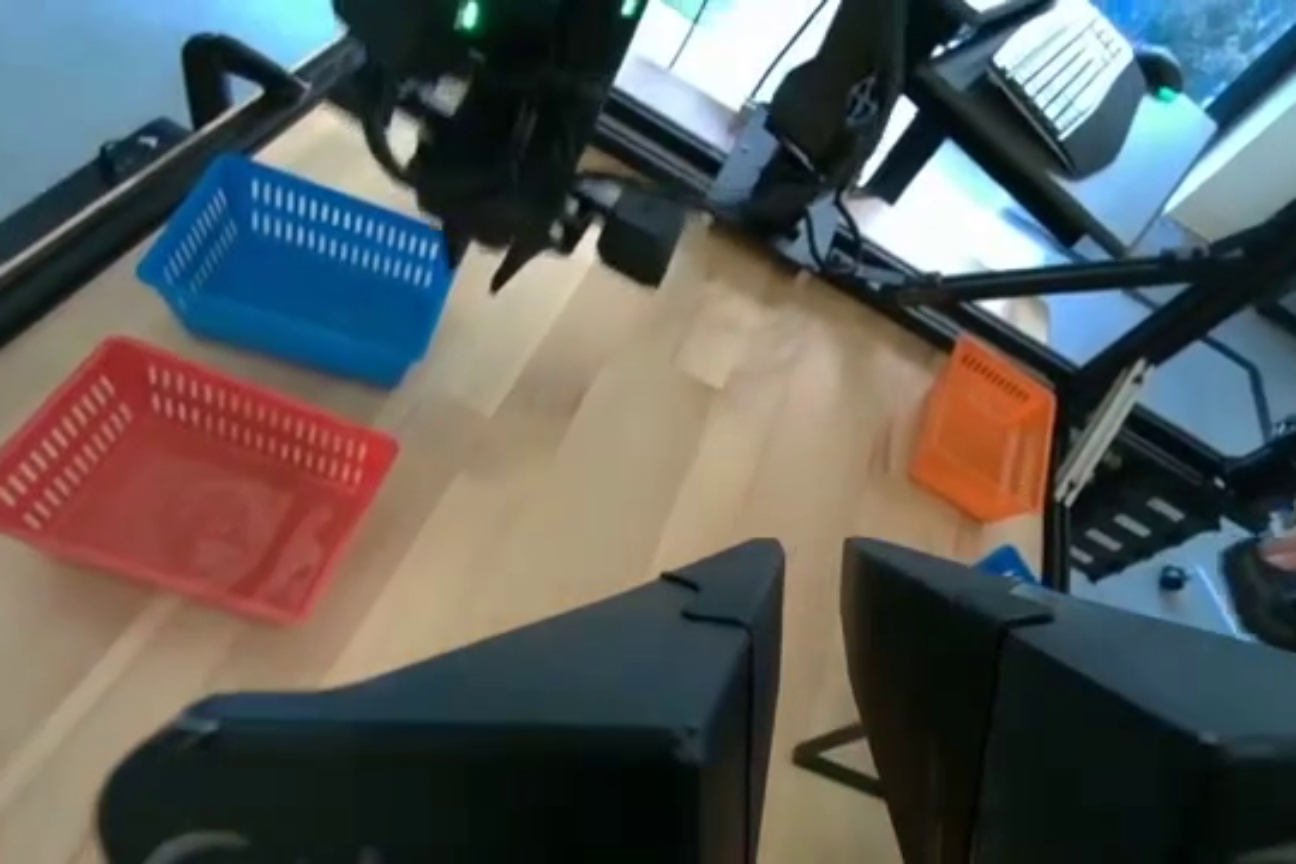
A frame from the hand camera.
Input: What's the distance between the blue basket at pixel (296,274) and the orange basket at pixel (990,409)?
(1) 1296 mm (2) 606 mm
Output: 2
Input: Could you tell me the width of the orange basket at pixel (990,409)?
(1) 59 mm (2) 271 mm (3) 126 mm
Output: 3
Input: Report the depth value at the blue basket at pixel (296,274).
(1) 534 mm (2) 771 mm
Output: 1
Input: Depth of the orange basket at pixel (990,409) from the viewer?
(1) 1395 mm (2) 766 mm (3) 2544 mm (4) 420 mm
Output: 2
